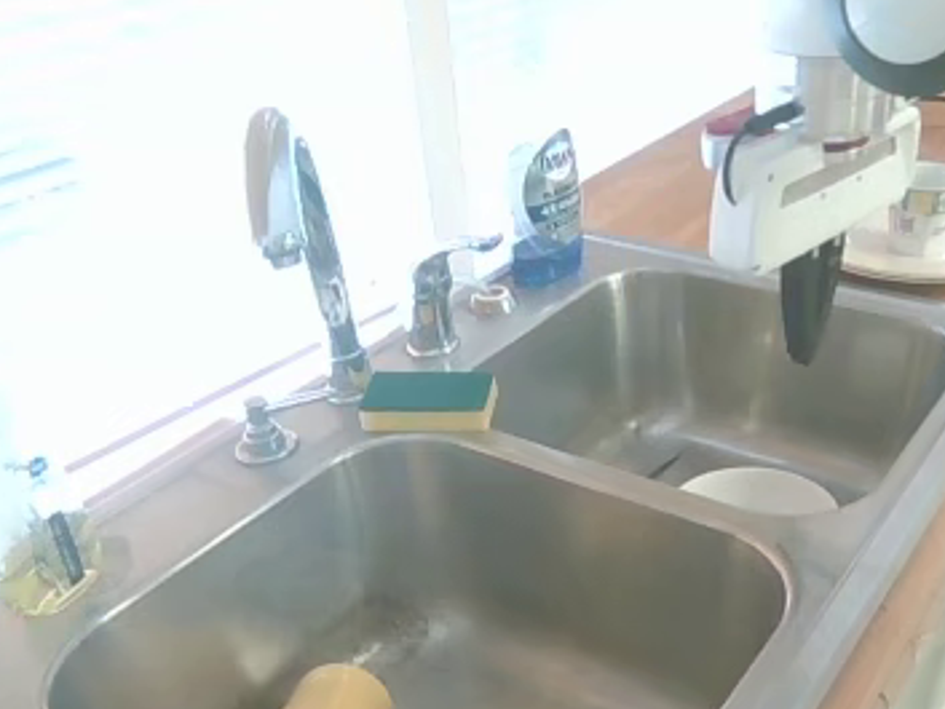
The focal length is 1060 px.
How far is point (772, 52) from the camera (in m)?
0.650
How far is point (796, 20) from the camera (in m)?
0.632
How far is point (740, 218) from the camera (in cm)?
64.8
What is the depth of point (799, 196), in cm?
67.7
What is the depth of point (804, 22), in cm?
63.0
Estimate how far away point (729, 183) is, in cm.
63.7
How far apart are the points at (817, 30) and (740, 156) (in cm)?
8.6
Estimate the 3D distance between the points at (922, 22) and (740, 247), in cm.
18.1
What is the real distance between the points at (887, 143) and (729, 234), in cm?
16.4
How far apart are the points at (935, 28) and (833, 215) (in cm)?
20.7
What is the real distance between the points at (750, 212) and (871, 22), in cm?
14.5
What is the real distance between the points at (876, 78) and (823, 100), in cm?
10.0
